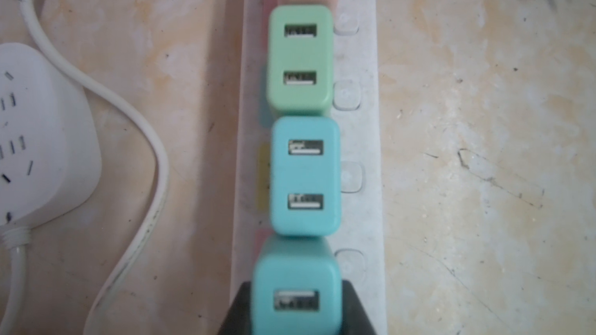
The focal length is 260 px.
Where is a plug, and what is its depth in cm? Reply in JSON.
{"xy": [296, 284], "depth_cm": 7.4}
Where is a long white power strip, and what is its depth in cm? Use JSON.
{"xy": [356, 242], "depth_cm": 13.5}
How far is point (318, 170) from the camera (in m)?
0.094
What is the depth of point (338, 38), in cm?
15.1
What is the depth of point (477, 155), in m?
0.170
